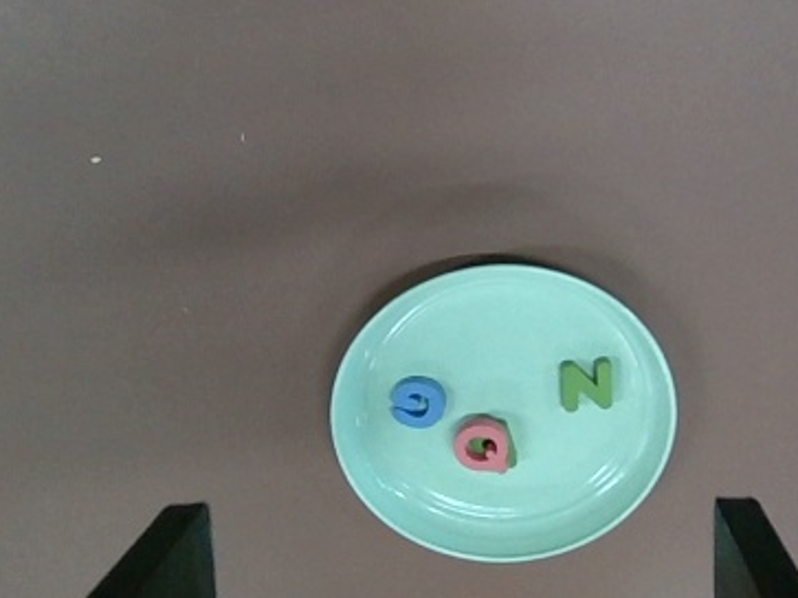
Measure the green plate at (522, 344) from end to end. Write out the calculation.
True size ≈ 19.9 cm
Edge pixels: (330, 413), (675, 413)
Size in pixels = 675 − 330 = 345 px
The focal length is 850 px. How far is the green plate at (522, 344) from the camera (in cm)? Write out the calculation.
Distance from the camera = focal length × true size ÷ size in pixels = 850 × 19.9 ÷ 345 = 49.0 cm
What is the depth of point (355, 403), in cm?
49.7
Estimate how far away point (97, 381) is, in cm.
50.3
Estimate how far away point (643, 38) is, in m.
0.445
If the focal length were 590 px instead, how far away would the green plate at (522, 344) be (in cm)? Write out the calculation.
Distance from the camera = focal length × true size ÷ size in pixels = 590 × 19.9 ÷ 345 = 34.0 cm
